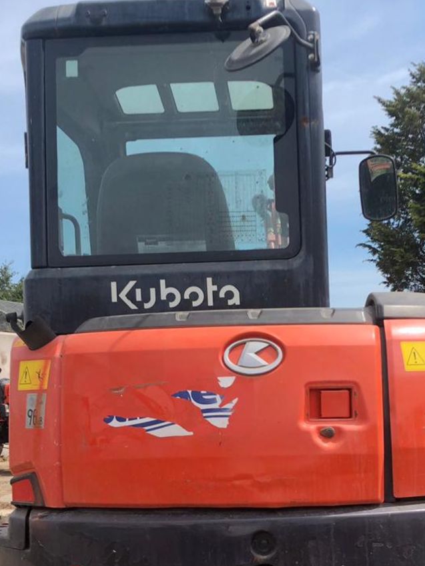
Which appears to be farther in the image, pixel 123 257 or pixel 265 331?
pixel 123 257

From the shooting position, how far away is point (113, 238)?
335 cm

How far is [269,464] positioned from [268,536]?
200mm

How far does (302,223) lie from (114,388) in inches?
39.1

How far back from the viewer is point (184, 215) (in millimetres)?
3319

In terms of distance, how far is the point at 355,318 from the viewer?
2701 millimetres

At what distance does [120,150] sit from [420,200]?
17504 mm

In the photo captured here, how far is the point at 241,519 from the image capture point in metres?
2.51

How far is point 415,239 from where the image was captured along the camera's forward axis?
2041cm

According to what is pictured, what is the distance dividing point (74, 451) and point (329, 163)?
1.56m

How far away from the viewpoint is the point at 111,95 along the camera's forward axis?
3.48 m

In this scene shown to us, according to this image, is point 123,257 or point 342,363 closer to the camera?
point 342,363

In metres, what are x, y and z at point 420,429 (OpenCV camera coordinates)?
(0.58, 0.41, 2.56)

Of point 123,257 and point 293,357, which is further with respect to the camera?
point 123,257

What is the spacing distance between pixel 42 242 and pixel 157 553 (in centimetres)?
128

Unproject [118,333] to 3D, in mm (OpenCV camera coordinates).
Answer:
(-273, 150, 2743)

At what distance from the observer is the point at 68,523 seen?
2654 mm

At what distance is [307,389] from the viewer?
2.56m

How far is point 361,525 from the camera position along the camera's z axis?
248 centimetres

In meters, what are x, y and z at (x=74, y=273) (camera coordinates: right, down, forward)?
(-0.47, -0.03, 3.27)

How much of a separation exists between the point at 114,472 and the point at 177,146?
4.23ft
